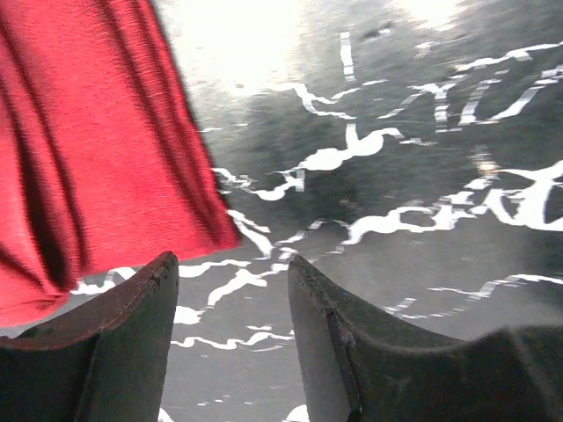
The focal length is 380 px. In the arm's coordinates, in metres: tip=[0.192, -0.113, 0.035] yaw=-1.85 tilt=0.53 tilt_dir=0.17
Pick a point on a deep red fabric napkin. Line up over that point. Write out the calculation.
Deep red fabric napkin: at (54, 182)
Going straight down, the gripper lands at: (245, 233)
Error right in the picture ≈ -0.087 m
Error up in the picture ≈ 0.020 m
Picture right, in the arm's axes = (cos(yaw), sin(yaw)) = (cos(-1.85), sin(-1.85)) = (-0.276, -0.961)
Picture up, in the arm's axes = (-sin(yaw), cos(yaw)) = (0.961, -0.276)
Move = error right × picture right + error up × picture up = -0.087 × (-0.276, -0.961) + 0.020 × (0.961, -0.276) = (0.043, 0.078) m
Goal = tip + move = (0.192, -0.113) + (0.043, 0.078) = (0.235, -0.035) m
Length of the move = √(0.043² + 0.078²) = 0.089 m
Lined up before the move (within 0.02 m)? 0.089 ≥ 0.02, so no
